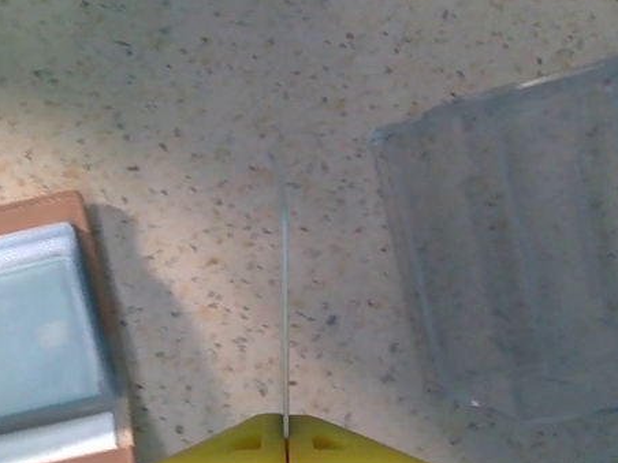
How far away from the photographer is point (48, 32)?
0.666 feet

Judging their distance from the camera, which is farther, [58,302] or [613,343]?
[613,343]

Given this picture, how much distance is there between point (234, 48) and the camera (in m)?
0.206

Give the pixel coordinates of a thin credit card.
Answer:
[286,307]

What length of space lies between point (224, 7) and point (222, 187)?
0.227 ft

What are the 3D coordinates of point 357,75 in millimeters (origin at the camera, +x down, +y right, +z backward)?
(-60, 18, -208)

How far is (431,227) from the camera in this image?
21.0 centimetres

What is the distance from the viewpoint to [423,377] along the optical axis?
0.691 ft

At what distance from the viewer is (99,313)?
0.202m

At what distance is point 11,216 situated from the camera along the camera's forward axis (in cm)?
19.7

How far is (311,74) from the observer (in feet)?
0.680

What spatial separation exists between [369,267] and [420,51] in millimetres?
85

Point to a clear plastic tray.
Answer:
(553, 267)

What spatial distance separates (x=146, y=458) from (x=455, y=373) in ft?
0.411

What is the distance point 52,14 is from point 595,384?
0.256 meters

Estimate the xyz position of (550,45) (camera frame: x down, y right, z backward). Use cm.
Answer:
(-7.1, 9.2, -21.1)

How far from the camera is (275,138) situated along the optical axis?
8.16 inches
